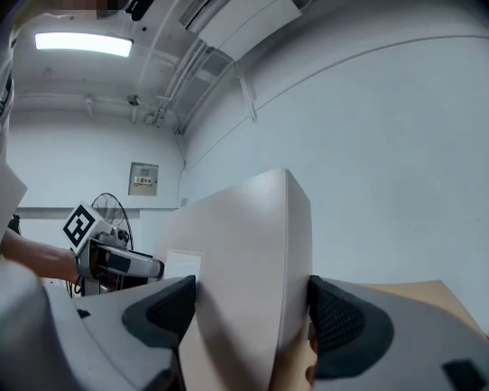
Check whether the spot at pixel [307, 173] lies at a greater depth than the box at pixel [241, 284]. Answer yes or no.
yes
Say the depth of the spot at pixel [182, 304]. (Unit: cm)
6.1
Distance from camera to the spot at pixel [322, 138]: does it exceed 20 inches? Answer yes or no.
yes
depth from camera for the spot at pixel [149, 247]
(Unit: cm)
182.8
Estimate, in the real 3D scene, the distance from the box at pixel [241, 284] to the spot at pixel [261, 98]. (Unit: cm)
147.3
